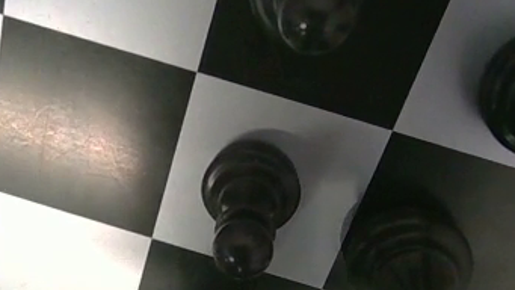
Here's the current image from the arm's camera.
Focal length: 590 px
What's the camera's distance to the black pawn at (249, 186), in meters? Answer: 0.089
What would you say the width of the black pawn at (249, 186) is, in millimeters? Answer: 14
